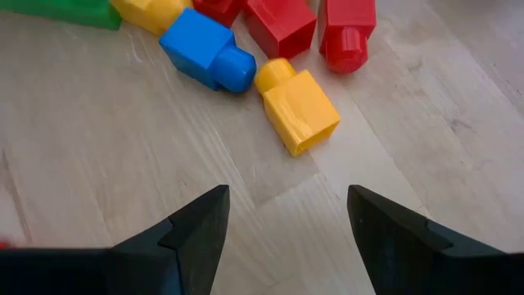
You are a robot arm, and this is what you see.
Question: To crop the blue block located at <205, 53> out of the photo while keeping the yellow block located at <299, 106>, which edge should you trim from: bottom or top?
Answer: top

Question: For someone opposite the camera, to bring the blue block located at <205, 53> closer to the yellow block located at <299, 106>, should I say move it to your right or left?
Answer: left

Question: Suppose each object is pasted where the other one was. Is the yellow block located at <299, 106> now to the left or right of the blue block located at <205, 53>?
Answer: left

